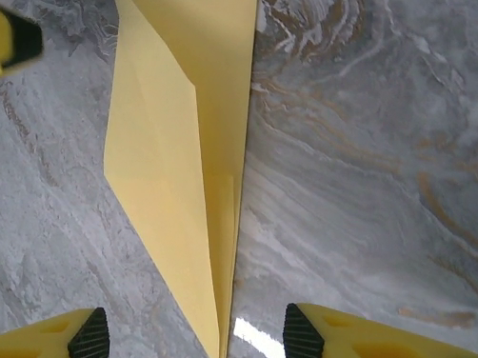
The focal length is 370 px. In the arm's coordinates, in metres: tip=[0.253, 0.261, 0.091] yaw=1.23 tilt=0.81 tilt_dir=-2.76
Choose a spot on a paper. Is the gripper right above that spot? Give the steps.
Paper: pixel (174, 151)
Going straight down, the gripper lands at: (300, 285)
Offset right in the image ≈ -0.061 m
Offset up in the image ≈ 0.064 m
Image right, in the arm's axes = (cos(yaw), sin(yaw)) = (cos(1.23), sin(1.23)) = (0.334, 0.942)
Image up, in the arm's axes = (-sin(yaw), cos(yaw)) = (-0.942, 0.334)
Move = offset right × image right + offset up × image up = -0.061 × (0.334, 0.942) + 0.064 × (-0.942, 0.334) = (-0.081, -0.036) m
New position = tip + move = (0.253, 0.261) + (-0.081, -0.036) = (0.172, 0.225) m
Distance to move = √((-0.081)² + (-0.036)²) = 0.089 m
Lined up (within 0.02 m)? 0.089 ≥ 0.02, so no
